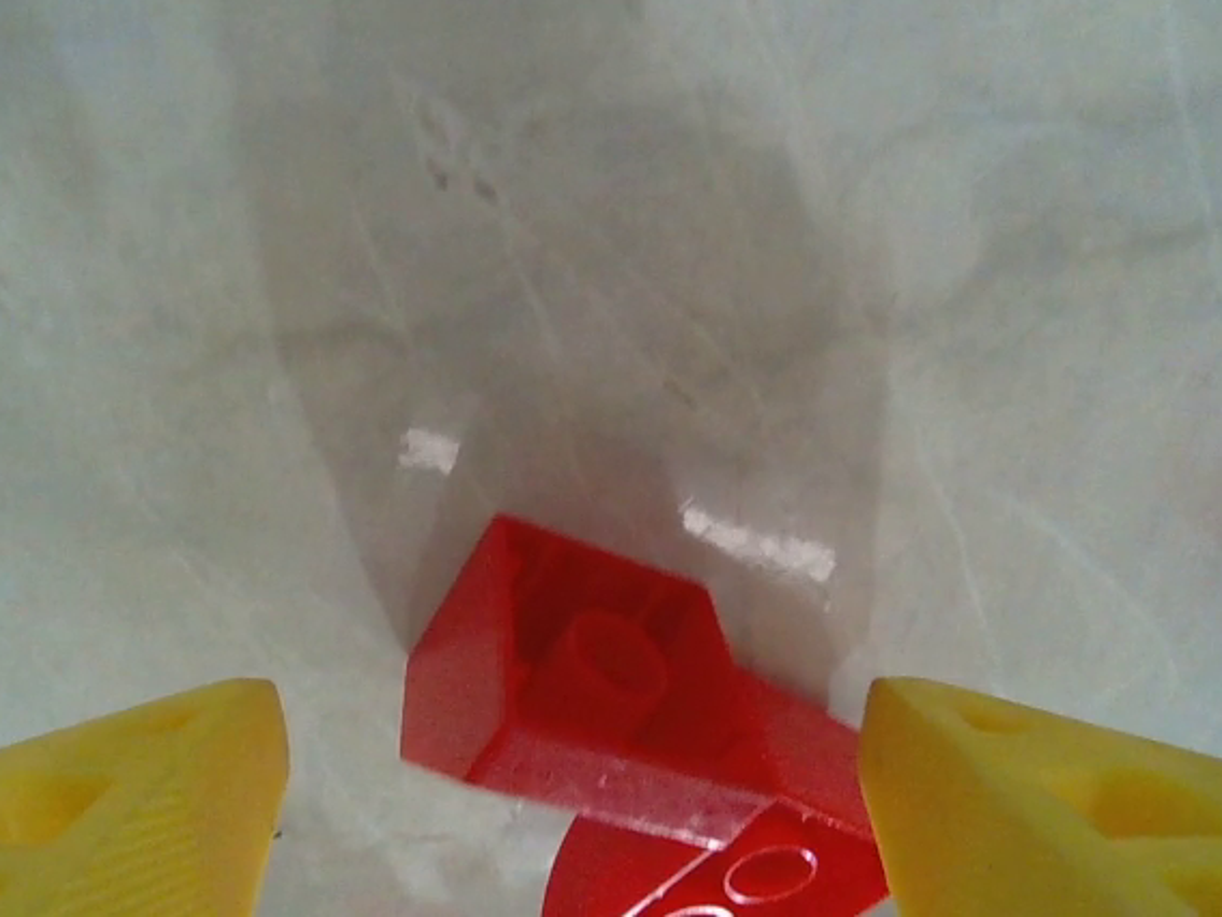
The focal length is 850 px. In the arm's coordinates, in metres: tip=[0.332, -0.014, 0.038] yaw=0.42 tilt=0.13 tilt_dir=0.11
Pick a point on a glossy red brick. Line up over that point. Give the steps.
Glossy red brick: at (579, 681)
Spot straight below the gripper: (573, 723)
Gap right in the picture ≈ 0.001 m
Gap up in the picture ≈ 0.006 m
Picture right, in the arm's axes = (cos(yaw), sin(yaw)) = (cos(0.42), sin(0.42)) = (0.913, 0.408)
Picture up, in the arm's axes = (-sin(yaw), cos(yaw)) = (-0.408, 0.913)
Move = gap right × picture right + gap up × picture up = 0.001 × (0.913, 0.408) + 0.006 × (-0.408, 0.913) = (-0.002, 0.006) m
Goal = tip + move = (0.332, -0.014) + (-0.002, 0.006) = (0.330, -0.008) m
Length of the move = √((-0.002)² + 0.006²) = 0.006 m
Lined up to begin with (within 0.02 m)? 0.006 < 0.02, so yes
